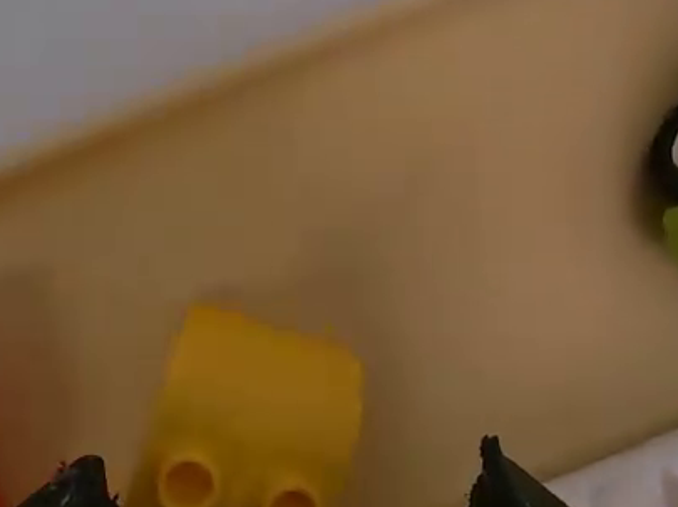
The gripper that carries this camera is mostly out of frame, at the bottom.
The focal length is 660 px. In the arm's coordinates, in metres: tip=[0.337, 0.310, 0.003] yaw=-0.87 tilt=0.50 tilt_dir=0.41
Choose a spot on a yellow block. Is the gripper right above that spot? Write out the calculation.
Yellow block: pixel (238, 422)
Where the gripper would land: (286, 490)
Error right in the image ~ -0.007 m
Error up in the image ~ 0.011 m
Image right, in the arm's axes = (cos(yaw), sin(yaw)) = (cos(-0.87), sin(-0.87)) = (0.645, -0.764)
Image up, in the arm's axes = (-sin(yaw), cos(yaw)) = (0.764, 0.645)
Move = error right * image right + error up * image up = -0.007 * (0.645, -0.764) + 0.011 * (0.764, 0.645) = (0.004, 0.012) m
New position = tip + move = (0.337, 0.310) + (0.004, 0.012) = (0.341, 0.322) m
Length of the move = sqrt(0.004**2 + 0.012**2) = 0.013 m
Lined up (within 0.02 m)? 0.013 < 0.02, so yes
